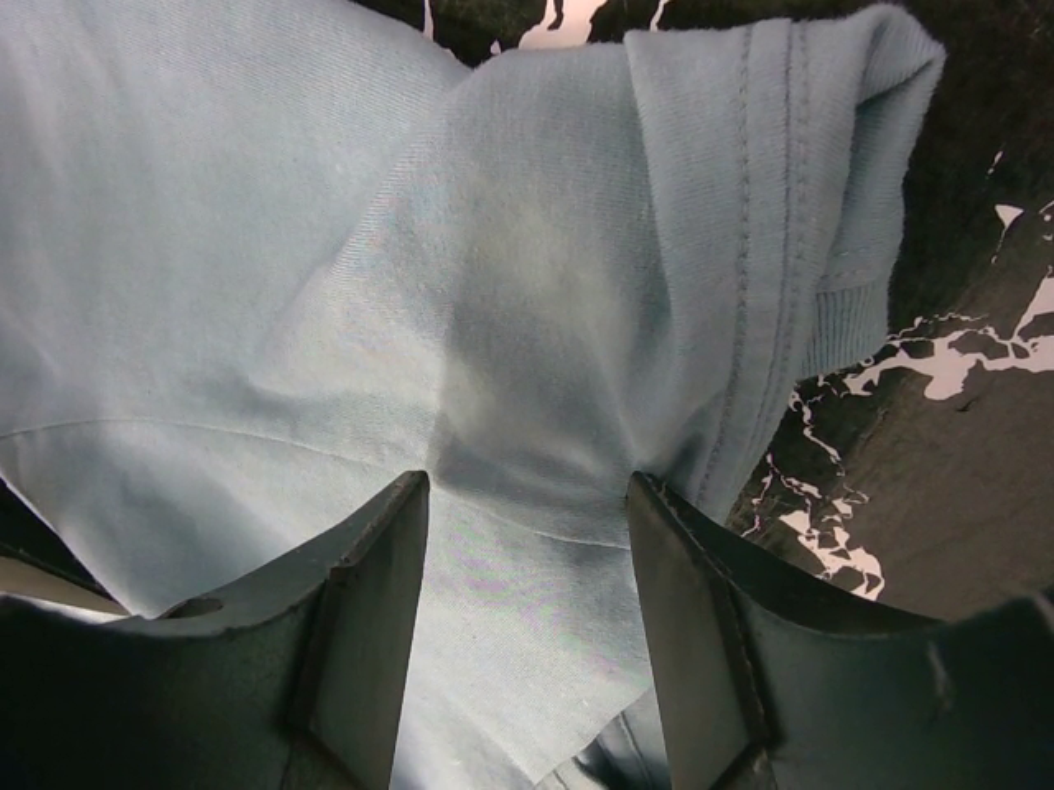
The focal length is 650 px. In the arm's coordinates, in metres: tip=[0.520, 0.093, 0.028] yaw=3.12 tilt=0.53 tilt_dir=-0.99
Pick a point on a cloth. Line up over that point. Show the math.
Cloth: pixel (320, 259)
Where the gripper would land: (525, 486)
Offset right in the picture ≈ -0.049 m
Offset up in the picture ≈ 0.049 m
Picture right, in the arm's axes = (cos(yaw), sin(yaw)) = (cos(3.12), sin(3.12)) = (-1.000, 0.022)
Picture up, in the arm's axes = (-sin(yaw), cos(yaw)) = (-0.022, -1.000)
Move = offset right * picture right + offset up * picture up = -0.049 * (-1.000, 0.022) + 0.049 * (-0.022, -1.000) = (0.048, -0.050) m
Target = tip + move = (0.520, 0.093) + (0.048, -0.050) = (0.568, 0.043) m
Distance to move = sqrt(0.048^2 + (-0.050)^2) = 0.069 m
Lined up before the move (within 0.02 m)? 0.069 >= 0.02, so no
